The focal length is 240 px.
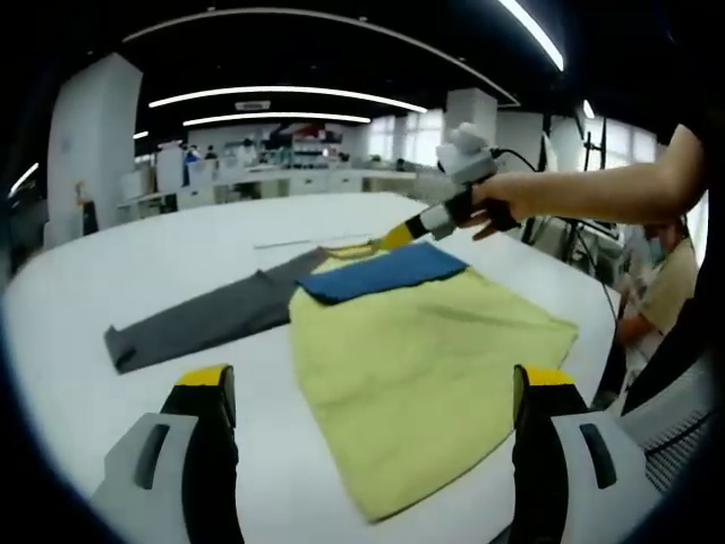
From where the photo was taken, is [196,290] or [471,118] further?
[471,118]

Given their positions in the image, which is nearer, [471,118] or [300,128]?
[471,118]

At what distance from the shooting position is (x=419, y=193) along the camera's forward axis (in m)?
2.457

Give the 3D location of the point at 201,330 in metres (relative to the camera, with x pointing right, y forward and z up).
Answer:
(-0.207, 0.230, -0.077)

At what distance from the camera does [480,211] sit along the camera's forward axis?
0.278m

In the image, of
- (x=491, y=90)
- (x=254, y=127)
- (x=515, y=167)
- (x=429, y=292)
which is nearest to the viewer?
(x=429, y=292)

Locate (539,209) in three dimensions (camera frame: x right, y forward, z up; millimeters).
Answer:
(199, 230, 68)

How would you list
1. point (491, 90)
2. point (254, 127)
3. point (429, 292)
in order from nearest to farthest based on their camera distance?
point (429, 292), point (491, 90), point (254, 127)

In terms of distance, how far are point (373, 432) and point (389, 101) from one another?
595.8cm

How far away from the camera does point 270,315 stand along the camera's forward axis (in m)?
0.274

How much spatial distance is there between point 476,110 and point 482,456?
4.849 metres

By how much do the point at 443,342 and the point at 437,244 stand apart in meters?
0.347

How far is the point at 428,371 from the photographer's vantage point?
0.218 m

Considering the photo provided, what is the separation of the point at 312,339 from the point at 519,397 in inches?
8.39

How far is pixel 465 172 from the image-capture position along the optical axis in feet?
0.859

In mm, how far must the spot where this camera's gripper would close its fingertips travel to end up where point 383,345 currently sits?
130

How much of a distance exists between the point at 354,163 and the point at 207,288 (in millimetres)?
5561

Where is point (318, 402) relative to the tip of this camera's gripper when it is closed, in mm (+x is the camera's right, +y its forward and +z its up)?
(-43, 53, -65)

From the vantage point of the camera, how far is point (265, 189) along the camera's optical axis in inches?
172.10

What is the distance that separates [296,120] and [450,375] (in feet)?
21.877

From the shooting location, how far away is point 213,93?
9.786 feet

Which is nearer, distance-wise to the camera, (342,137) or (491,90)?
(491,90)

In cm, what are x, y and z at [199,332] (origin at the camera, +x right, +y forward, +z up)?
(-20.6, 22.6, -7.9)

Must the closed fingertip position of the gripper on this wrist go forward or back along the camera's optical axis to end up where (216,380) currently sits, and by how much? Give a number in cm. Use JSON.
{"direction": "back", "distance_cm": 4.6}

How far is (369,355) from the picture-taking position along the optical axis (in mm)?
234

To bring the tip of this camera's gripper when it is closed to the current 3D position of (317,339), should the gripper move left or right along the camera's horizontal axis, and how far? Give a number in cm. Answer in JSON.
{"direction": "left", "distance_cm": 5.6}

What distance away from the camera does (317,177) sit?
7.600ft
